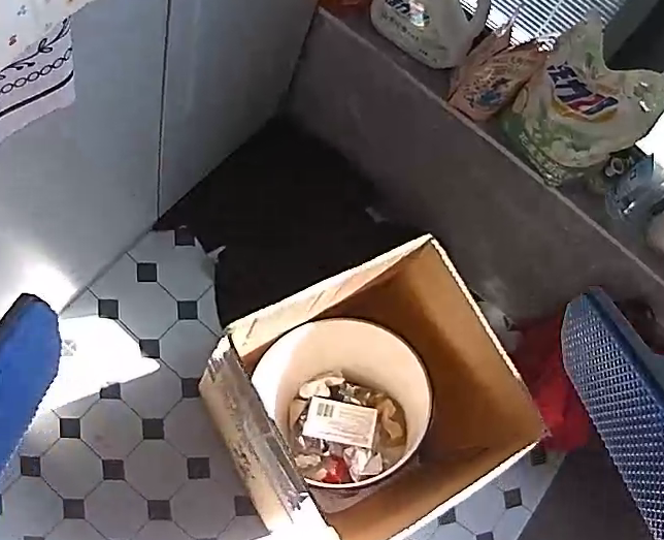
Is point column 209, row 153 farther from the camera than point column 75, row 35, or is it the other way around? point column 209, row 153
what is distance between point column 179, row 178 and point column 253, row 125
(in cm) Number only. 18.9
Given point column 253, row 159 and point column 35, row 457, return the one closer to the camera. point column 35, row 457
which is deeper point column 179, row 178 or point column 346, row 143 point column 346, row 143
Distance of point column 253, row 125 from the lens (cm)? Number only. 110.0
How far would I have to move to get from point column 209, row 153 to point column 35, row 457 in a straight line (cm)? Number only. 59.8
